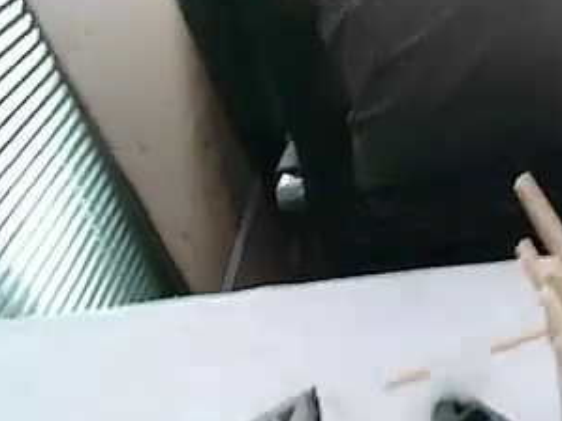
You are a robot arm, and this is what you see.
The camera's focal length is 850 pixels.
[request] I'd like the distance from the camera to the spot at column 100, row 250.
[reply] Approx. 115.4 centimetres
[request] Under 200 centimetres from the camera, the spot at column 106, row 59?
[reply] Yep
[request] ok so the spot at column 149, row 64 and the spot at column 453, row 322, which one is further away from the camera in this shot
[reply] The spot at column 149, row 64
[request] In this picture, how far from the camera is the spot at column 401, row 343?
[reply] Approx. 46.5 centimetres
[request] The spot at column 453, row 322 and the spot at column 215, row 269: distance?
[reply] Approx. 92.1 centimetres
